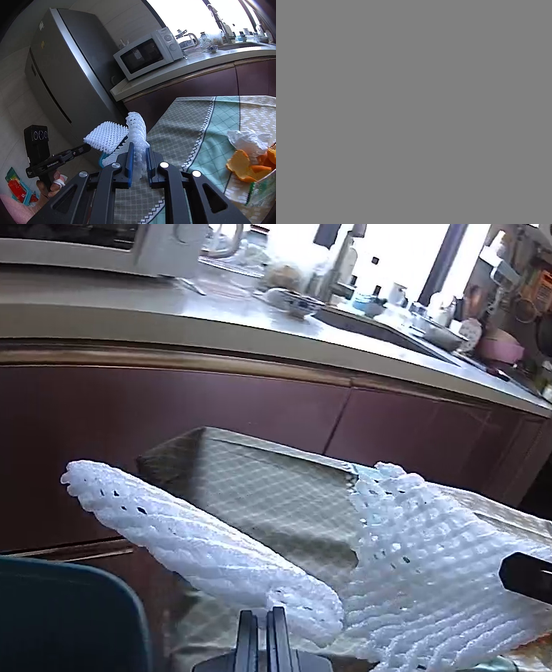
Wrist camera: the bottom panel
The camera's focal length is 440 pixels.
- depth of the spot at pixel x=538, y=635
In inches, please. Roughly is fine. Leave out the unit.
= 7
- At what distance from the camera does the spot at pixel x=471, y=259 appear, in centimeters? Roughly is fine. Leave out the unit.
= 172
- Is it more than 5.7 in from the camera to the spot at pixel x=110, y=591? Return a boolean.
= true
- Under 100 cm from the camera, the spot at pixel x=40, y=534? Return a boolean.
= true
